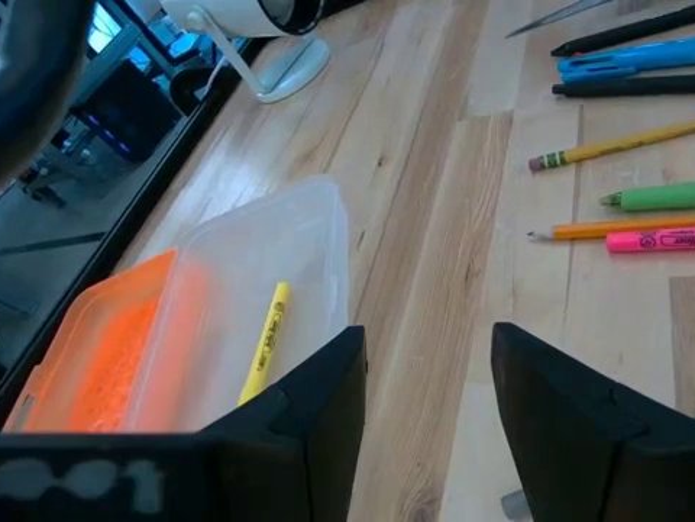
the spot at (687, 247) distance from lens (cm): 19
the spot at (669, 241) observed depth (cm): 20
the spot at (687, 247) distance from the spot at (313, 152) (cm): 31
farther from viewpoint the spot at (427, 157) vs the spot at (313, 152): spot at (313, 152)
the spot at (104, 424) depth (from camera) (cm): 34
